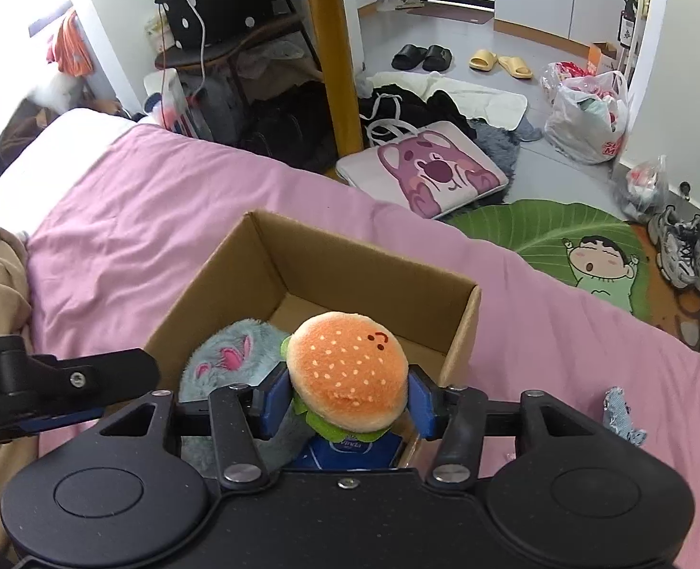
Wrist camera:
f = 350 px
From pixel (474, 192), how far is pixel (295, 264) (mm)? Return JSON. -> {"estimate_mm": 725}
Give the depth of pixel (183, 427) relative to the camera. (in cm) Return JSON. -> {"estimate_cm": 8.4}
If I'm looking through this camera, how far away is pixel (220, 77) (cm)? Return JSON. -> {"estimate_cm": 91.3}
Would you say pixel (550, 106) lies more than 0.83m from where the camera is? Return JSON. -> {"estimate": true}
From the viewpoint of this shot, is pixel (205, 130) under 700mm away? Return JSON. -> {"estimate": false}
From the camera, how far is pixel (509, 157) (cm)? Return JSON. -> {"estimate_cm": 98.0}
